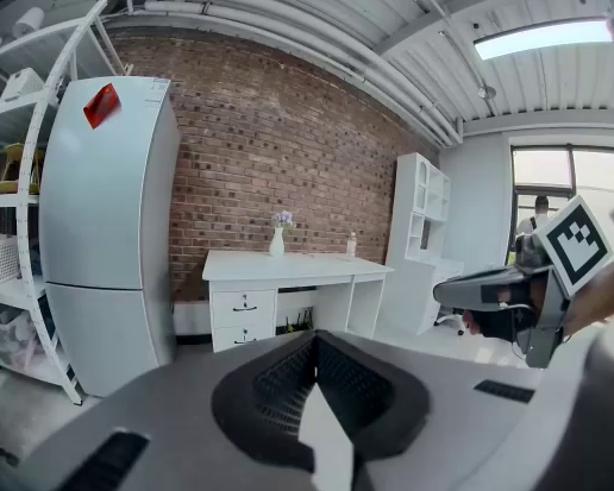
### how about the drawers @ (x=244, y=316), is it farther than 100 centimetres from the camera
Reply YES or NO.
NO

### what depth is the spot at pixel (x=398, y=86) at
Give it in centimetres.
It's about 143.8 centimetres away.

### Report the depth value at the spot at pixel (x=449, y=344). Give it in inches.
Maybe 52.8 inches.

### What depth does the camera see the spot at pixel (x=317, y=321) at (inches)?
About 57.9 inches.

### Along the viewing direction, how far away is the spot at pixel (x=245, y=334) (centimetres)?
Approximately 84.2 centimetres.

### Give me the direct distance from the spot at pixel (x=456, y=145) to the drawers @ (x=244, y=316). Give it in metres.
I'd say 3.535 metres.

